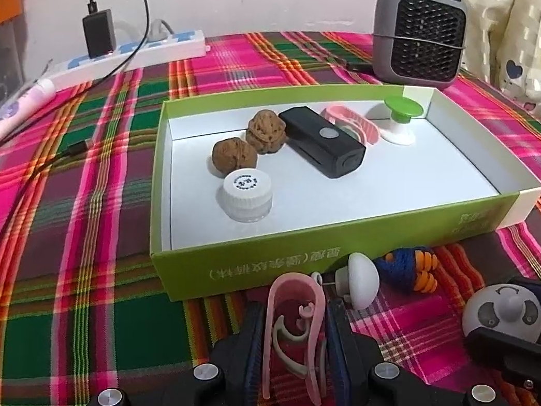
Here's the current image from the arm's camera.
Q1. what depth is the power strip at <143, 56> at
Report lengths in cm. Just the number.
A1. 34.4

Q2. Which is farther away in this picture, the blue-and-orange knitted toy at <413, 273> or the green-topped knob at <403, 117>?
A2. green-topped knob

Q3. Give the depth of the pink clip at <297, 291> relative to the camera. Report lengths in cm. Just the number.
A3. 12.3

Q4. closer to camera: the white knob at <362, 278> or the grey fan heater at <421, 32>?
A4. white knob

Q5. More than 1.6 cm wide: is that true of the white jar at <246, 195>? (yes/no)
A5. Yes.

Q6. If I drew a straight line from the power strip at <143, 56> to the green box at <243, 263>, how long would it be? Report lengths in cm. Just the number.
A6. 37.0

